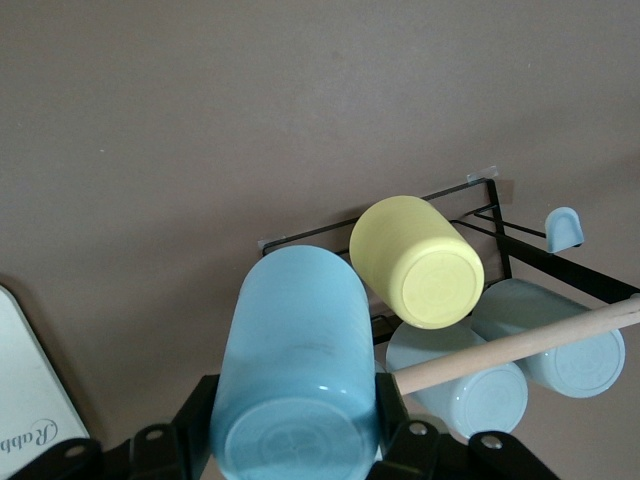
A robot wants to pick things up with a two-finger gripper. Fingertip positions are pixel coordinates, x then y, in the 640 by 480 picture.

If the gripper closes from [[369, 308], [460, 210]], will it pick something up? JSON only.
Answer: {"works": true}

